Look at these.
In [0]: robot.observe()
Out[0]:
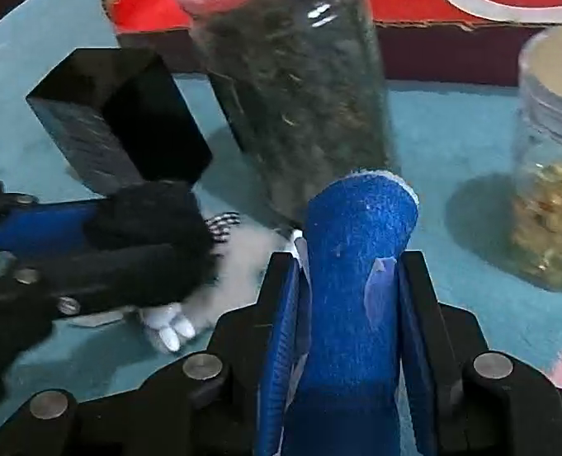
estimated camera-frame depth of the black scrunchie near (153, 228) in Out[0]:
150 mm
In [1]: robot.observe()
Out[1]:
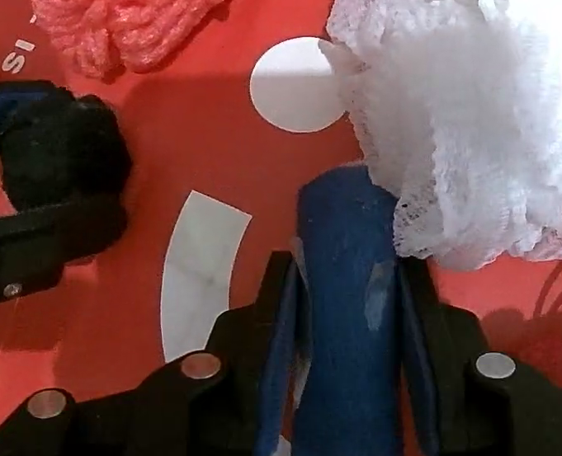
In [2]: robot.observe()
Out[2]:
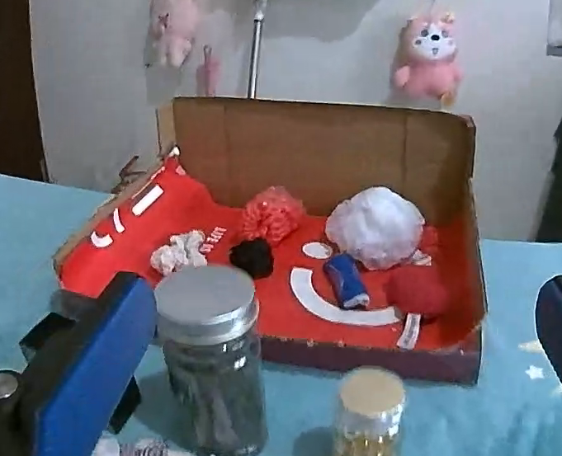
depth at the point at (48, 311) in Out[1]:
147 mm
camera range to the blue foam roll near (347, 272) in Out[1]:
111 mm
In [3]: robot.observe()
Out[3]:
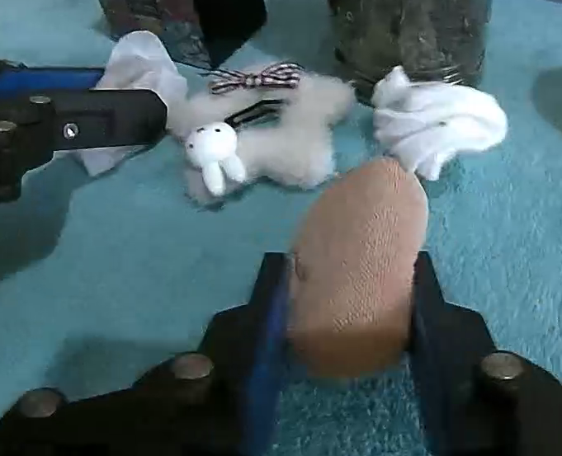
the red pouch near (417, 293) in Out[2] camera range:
427 mm
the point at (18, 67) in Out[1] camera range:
177 mm
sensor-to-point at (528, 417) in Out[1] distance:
64 mm
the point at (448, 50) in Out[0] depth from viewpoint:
212 mm
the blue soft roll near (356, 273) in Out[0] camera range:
112 mm
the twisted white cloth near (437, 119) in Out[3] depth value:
128 mm
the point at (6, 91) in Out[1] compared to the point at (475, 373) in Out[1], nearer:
the point at (475, 373) in Out[1]
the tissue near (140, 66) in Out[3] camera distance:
178 mm
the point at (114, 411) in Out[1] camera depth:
78 mm
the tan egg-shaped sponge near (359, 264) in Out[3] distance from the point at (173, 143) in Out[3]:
95 mm
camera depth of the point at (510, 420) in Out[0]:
66 mm
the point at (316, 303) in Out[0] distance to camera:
113 mm
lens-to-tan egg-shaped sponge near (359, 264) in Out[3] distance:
107 mm
